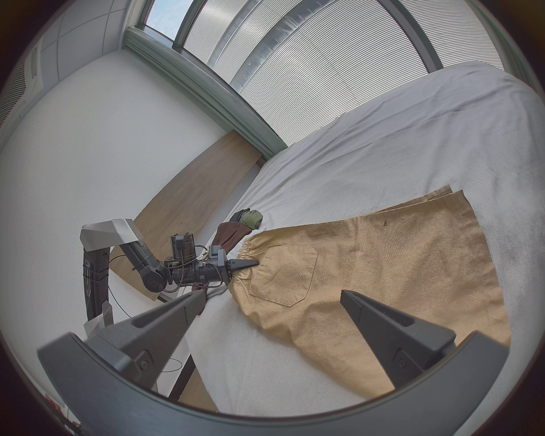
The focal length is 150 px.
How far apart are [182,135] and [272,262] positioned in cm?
132.7

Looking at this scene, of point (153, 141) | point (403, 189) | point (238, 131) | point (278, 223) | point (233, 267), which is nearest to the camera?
point (403, 189)

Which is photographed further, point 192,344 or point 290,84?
point 290,84

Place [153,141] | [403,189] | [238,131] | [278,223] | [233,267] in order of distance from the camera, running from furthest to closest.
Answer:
1. [238,131]
2. [153,141]
3. [278,223]
4. [233,267]
5. [403,189]

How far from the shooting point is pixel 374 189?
27.0 cm

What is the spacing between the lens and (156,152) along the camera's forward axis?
2.927 feet

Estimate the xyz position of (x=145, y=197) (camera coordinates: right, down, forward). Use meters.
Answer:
(-0.863, -0.138, 0.810)

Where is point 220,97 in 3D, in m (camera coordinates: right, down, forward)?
(-0.445, -1.040, 1.010)

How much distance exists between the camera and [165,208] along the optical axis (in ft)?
2.762

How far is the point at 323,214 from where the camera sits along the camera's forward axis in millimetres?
346

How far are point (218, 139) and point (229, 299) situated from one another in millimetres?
1372

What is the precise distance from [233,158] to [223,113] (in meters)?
0.453

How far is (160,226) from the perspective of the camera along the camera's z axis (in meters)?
0.802

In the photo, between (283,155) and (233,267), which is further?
(283,155)

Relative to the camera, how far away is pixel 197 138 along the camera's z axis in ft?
3.681

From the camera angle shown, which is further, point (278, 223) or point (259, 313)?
point (278, 223)

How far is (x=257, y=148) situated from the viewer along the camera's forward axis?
1.365 m

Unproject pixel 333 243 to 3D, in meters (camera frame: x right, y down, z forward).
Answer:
(0.106, 0.045, 0.243)

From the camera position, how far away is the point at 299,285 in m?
0.237

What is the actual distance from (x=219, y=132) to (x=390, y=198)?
1.502 metres

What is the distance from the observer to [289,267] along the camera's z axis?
271 millimetres

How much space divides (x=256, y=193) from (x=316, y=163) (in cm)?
44.5

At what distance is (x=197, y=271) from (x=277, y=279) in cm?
19.3
